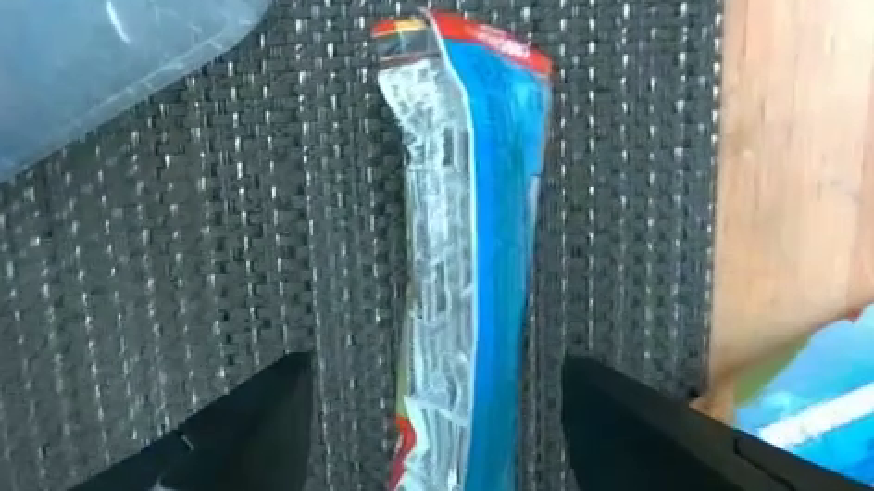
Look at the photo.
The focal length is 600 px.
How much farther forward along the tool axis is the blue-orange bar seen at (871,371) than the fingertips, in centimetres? Still 1.6 centimetres.
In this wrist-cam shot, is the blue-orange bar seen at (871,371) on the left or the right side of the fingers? Right, I think.
